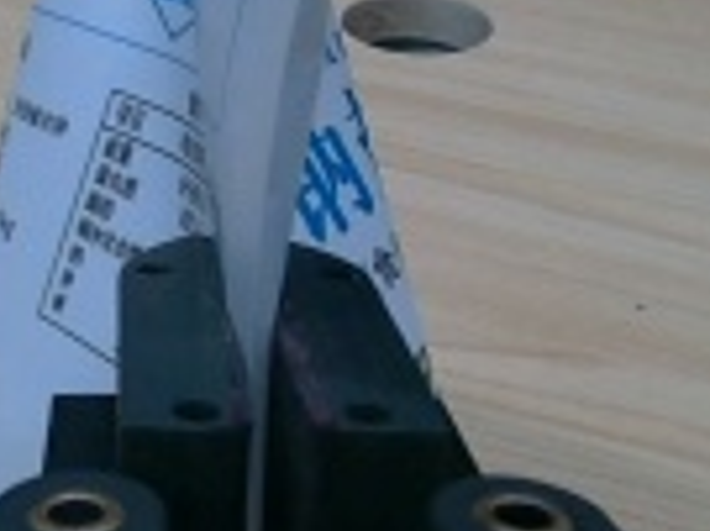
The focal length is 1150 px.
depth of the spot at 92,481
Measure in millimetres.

72

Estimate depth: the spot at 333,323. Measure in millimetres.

94

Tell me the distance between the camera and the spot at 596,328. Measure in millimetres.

268

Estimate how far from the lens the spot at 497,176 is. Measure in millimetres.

318

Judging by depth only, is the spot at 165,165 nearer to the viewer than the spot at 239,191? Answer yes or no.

no

